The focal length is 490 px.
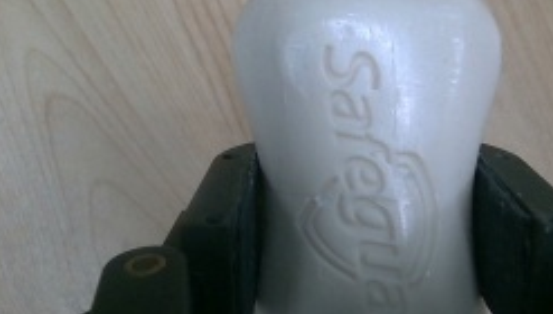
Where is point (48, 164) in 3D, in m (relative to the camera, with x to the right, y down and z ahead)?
(-0.070, 0.002, 0.158)

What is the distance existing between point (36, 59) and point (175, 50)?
4.3cm

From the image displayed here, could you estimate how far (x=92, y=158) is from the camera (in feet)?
0.516

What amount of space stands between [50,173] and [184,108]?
4.6 cm

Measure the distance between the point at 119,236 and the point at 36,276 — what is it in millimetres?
29

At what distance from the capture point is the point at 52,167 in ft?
0.518

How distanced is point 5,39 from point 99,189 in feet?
0.179

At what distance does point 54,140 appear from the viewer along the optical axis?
0.518 ft

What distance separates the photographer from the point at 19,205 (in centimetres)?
15.9

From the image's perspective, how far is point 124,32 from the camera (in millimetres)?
156

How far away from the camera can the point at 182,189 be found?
15.6cm

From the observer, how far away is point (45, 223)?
0.520 feet

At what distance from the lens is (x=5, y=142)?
159mm

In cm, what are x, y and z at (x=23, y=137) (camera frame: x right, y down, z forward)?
(-7.8, -0.6, 15.8)

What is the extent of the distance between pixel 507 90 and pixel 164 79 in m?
0.109

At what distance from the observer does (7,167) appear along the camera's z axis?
15.9 cm

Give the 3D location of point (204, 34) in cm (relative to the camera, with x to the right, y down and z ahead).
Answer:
(-2.2, -3.8, 15.4)
